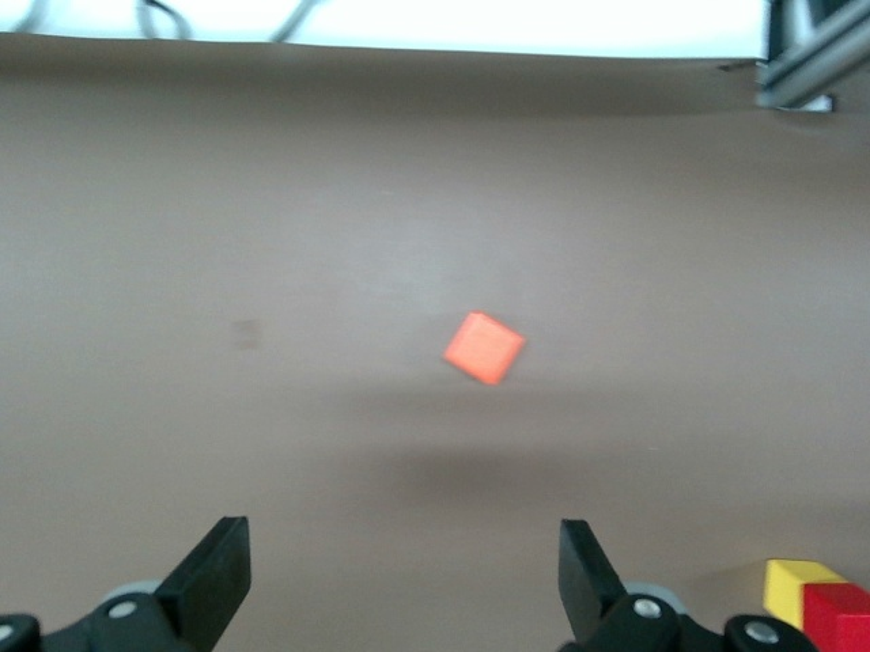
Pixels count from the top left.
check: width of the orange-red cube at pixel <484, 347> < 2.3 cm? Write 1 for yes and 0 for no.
0
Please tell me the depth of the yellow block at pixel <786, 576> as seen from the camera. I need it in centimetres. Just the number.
49
